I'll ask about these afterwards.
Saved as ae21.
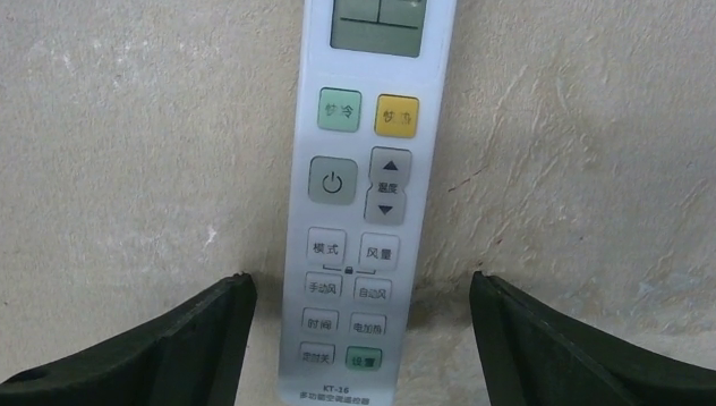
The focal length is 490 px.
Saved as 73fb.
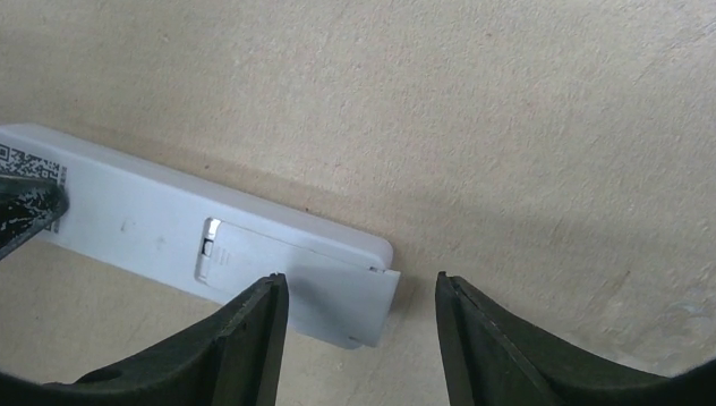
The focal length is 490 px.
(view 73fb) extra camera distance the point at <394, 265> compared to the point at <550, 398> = 11.3 cm
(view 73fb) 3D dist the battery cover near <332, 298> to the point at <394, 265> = 2.8 cm
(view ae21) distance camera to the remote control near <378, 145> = 12.3 cm
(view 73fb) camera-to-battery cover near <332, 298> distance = 16.0 cm
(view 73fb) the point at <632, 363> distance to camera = 16.9 cm
